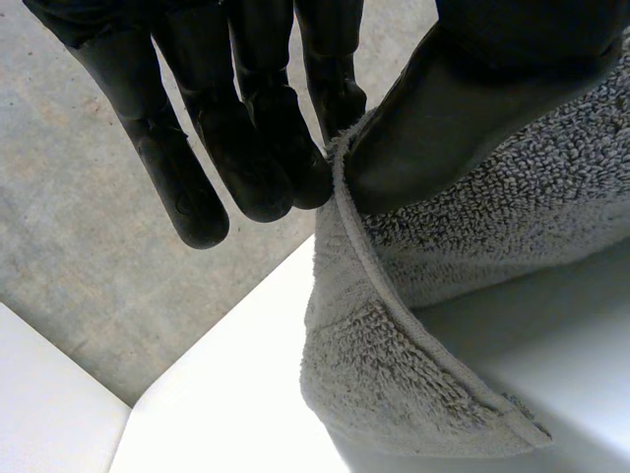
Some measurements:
> In three-dimensional space, how far apart are point (34, 268) and point (25, 432)?
10.7in
> Okay, point (34, 268) versus point (82, 440): which one's closer to the camera?
point (82, 440)
> Quick one: depth of point (25, 432)?
18.3in
> Can you tell how far point (133, 289) is from the camera?
26.6in
> Please report the distance between the lens and point (94, 161).
25.1in
